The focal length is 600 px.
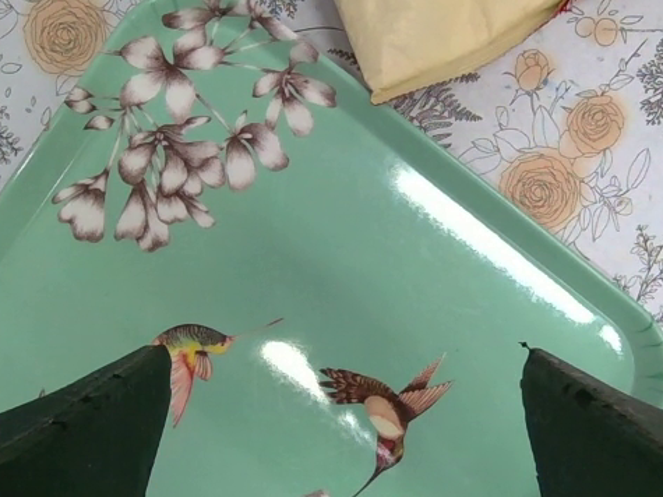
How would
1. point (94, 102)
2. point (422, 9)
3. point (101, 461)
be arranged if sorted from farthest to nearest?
1. point (94, 102)
2. point (422, 9)
3. point (101, 461)

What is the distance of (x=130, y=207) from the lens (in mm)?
289

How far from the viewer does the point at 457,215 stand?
0.28 metres

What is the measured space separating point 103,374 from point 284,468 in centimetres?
19.0

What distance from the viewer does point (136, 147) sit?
288mm

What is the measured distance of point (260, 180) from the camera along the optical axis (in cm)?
28.6

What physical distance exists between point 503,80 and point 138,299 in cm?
20.2

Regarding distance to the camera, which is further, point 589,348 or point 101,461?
point 589,348

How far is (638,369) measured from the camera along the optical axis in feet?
0.92

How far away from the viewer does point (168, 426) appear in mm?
291

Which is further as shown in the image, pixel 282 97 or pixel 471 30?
pixel 282 97

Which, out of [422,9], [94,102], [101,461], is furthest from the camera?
[94,102]

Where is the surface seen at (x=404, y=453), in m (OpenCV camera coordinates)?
(0.036, 0.101, 0.288)

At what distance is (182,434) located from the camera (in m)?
0.29

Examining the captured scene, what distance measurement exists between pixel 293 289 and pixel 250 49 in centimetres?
11.3

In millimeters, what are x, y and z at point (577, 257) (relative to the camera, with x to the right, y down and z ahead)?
(112, 4, 269)

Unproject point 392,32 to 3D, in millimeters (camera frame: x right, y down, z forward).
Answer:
(26, -90, 256)

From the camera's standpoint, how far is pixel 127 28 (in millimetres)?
273

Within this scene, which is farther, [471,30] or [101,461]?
[471,30]

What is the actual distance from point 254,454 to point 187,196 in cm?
12.9

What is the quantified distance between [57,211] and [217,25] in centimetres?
11.5

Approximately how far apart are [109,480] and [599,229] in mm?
249

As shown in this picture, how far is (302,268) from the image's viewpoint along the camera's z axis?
287mm
